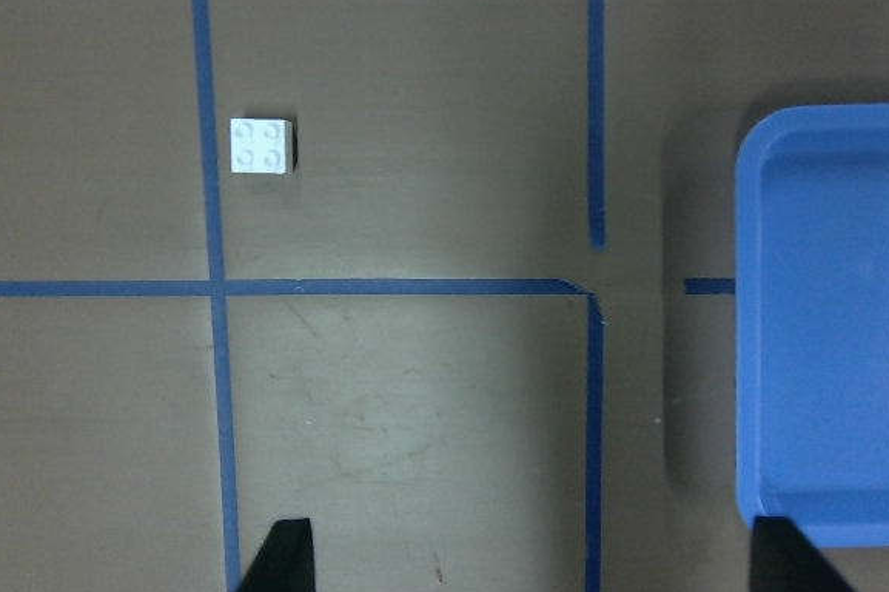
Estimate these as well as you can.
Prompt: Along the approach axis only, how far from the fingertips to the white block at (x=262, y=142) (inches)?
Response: 11.3 in

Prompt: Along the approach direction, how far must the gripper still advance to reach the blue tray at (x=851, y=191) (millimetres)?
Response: 298 mm

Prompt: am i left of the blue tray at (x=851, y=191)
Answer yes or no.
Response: yes

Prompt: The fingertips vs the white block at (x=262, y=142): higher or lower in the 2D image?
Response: lower

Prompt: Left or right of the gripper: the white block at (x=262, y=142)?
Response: left

